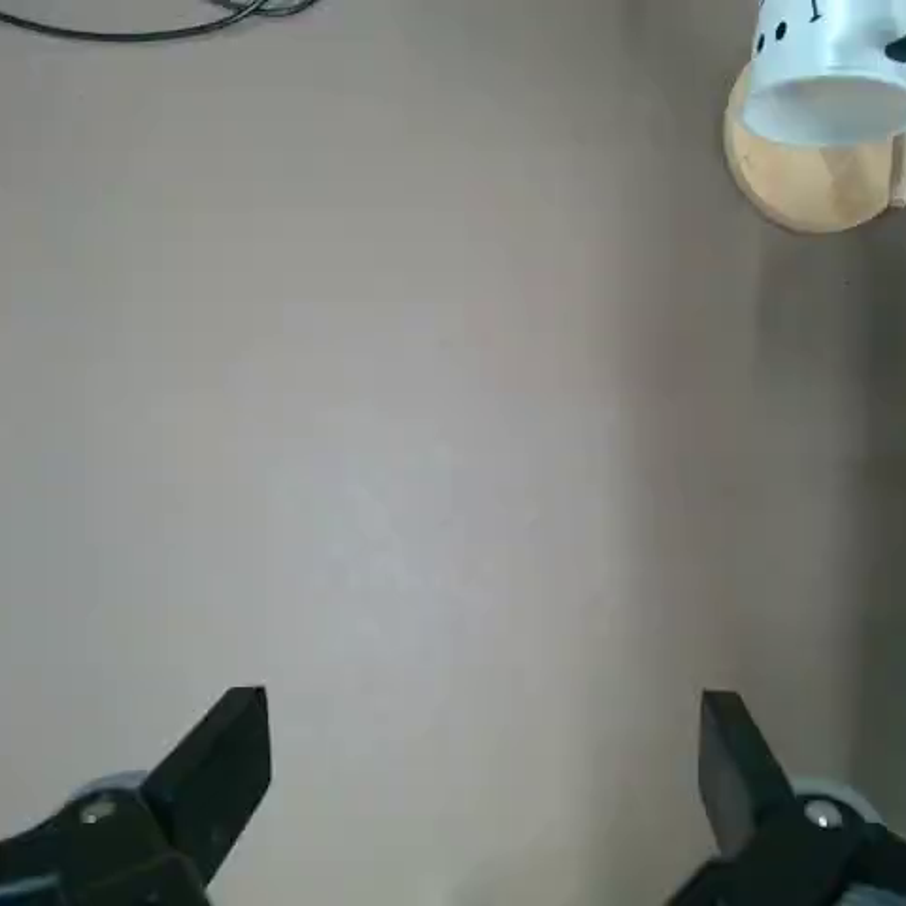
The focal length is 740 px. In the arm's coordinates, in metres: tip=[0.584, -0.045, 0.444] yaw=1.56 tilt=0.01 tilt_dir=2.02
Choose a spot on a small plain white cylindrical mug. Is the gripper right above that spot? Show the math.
Small plain white cylindrical mug: pixel (833, 85)
Spot straight below the gripper: (521, 459)
Gap right in the image: about 0.165 m
Gap up in the image: about 0.214 m
Image right, in the arm's axes = (cos(yaw), sin(yaw)) = (cos(1.56), sin(1.56)) = (0.011, 1.000)
Image up, in the arm's axes = (-sin(yaw), cos(yaw)) = (-1.000, 0.011)
Move = gap right * image right + gap up * image up = 0.165 * (0.011, 1.000) + 0.214 * (-1.000, 0.011) = (-0.212, 0.167) m
Target = tip + move = (0.584, -0.045) + (-0.212, 0.167) = (0.372, 0.122) m
Length of the move = sqrt((-0.212)^2 + 0.167^2) = 0.270 m
Lined up (within 0.02 m)? 0.270 >= 0.02, so no
